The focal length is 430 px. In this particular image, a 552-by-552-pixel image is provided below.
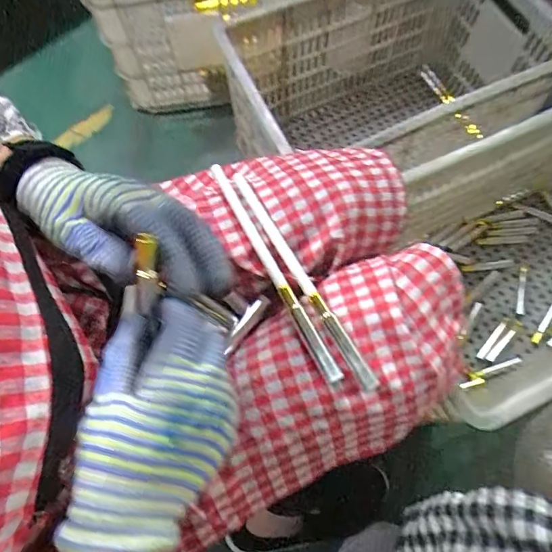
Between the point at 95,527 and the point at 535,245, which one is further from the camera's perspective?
the point at 535,245

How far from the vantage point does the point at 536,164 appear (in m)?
0.69

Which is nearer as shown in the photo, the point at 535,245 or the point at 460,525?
the point at 460,525

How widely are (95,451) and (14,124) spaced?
0.831 ft

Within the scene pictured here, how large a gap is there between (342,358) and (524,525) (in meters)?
0.18

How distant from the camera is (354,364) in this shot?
1.101 ft

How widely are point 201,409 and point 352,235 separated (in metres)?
0.23

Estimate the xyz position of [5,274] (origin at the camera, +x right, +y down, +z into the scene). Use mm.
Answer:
(-151, -1, 241)

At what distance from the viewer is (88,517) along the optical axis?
21.2cm

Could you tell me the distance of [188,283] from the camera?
26.8 cm

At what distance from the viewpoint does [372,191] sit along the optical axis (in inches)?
16.28

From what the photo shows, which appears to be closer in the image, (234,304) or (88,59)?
(234,304)

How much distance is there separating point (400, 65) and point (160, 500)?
3.052ft

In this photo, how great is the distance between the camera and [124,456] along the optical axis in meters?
0.22

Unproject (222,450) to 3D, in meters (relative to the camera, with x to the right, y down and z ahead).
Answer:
(-0.031, 0.099, 0.244)

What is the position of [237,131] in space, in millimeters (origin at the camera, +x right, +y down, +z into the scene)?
(-76, -288, 856)

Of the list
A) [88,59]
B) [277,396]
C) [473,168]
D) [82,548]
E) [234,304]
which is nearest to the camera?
[82,548]

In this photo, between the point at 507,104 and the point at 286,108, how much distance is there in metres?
0.39

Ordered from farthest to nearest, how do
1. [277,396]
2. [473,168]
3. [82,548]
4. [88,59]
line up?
[88,59] > [473,168] > [277,396] > [82,548]

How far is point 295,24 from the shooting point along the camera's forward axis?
680mm

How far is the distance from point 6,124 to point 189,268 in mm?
192

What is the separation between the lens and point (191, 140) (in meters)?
0.94

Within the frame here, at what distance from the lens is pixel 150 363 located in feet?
0.75
